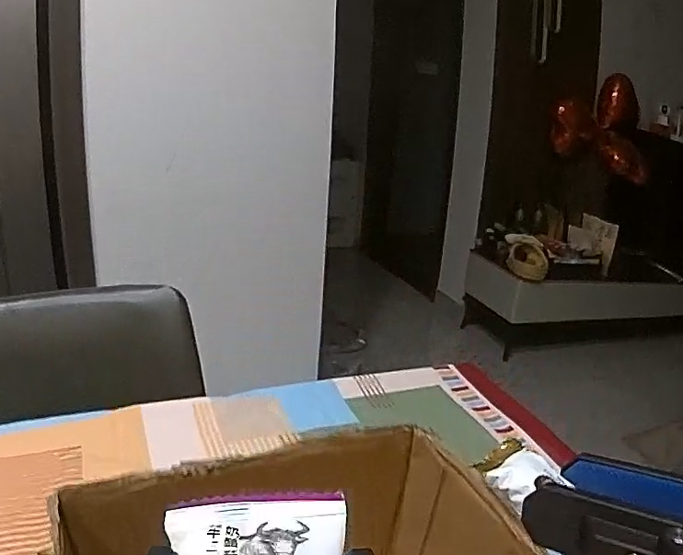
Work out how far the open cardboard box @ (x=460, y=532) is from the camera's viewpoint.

0.313 m

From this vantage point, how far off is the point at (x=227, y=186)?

1.333 m

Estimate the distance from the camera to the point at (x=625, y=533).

0.115 m

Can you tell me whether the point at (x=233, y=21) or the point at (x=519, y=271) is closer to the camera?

the point at (x=233, y=21)

